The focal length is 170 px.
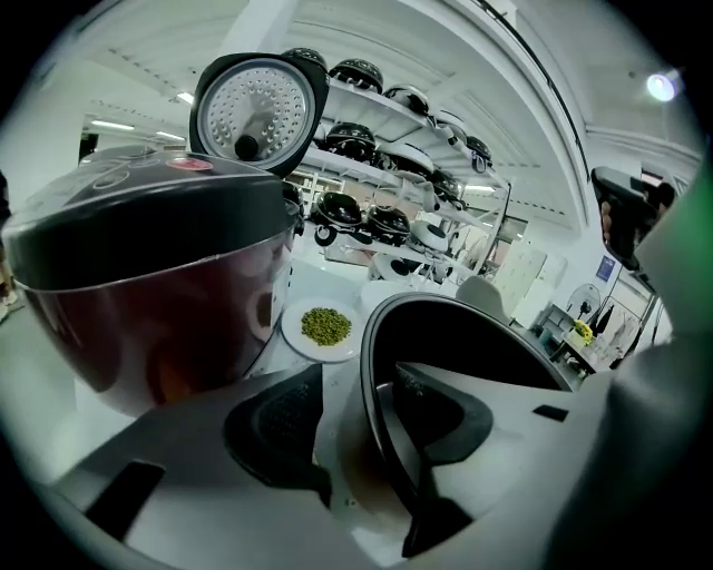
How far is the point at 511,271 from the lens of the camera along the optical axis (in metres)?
3.223

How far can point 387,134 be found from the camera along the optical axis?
3.573ft

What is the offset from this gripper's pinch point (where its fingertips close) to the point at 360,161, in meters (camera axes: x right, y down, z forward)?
(0.021, -0.742, 0.711)

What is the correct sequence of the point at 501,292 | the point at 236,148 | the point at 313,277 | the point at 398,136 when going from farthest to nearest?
the point at 501,292 > the point at 398,136 > the point at 313,277 > the point at 236,148

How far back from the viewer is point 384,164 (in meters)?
0.914

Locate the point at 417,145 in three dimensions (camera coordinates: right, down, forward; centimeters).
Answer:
(51.1, -115.5, 111.2)

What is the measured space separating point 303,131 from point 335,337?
39.1cm

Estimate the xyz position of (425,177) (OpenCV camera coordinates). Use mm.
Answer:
(434, -671, 905)

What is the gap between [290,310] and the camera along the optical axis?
302 millimetres

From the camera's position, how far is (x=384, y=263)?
1435 mm

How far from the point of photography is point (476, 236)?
4406 millimetres

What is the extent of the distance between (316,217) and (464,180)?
1620 mm

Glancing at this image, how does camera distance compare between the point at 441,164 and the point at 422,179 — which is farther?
the point at 441,164

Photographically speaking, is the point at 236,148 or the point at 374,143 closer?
the point at 236,148

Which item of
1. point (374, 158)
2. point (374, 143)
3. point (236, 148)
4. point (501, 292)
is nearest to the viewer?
point (236, 148)

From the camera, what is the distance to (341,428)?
16.5 centimetres

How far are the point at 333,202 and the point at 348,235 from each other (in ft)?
0.834

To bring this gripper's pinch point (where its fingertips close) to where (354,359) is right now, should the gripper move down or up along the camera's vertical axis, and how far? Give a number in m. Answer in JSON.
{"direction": "down", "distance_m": 0.068}

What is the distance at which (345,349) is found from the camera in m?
0.269

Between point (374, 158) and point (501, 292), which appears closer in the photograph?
point (374, 158)

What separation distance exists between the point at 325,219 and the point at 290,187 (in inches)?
13.94

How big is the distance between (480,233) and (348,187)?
4404mm

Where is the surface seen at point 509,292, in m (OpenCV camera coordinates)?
(3.690, 0.177, 3.207)

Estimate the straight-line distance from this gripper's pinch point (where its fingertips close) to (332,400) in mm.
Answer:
135

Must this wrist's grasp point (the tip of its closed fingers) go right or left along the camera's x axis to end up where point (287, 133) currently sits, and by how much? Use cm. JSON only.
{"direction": "left", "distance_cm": 13.8}

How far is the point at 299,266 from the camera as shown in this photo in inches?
19.63

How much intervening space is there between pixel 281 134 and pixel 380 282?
40.6 centimetres
